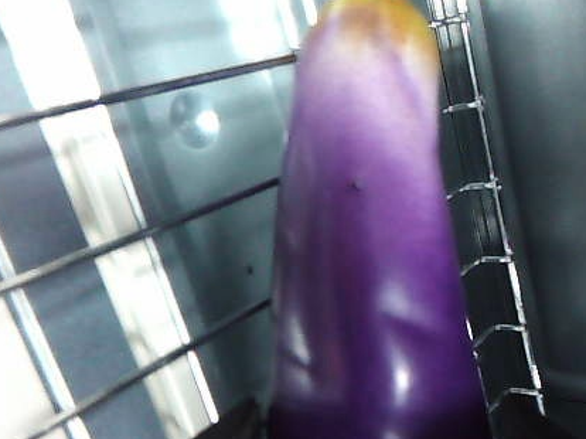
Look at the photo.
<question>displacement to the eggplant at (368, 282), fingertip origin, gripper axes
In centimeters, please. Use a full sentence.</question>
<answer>The hand-frame displacement from the fingertips to the eggplant at (368, 282) is 0.3 centimetres left, 3.3 centimetres up and 1.1 centimetres back.</answer>
